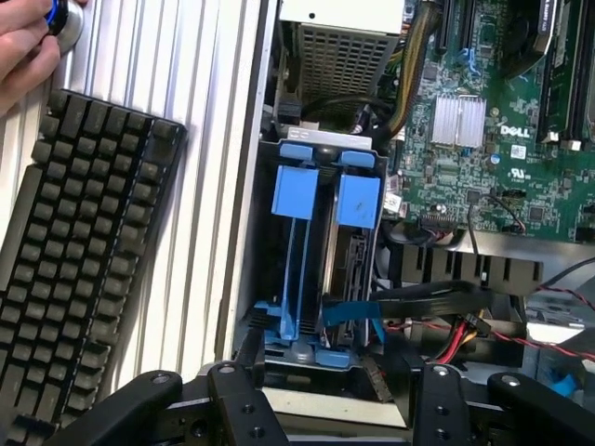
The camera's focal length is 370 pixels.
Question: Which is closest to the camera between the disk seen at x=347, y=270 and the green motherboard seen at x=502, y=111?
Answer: the disk

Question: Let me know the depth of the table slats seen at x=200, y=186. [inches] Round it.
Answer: 14in

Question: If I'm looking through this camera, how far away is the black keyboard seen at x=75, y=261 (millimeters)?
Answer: 324mm

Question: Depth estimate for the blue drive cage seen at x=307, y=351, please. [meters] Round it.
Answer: 0.21m

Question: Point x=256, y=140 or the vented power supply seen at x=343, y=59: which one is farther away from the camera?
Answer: the vented power supply seen at x=343, y=59

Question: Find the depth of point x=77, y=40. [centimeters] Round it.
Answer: 36cm

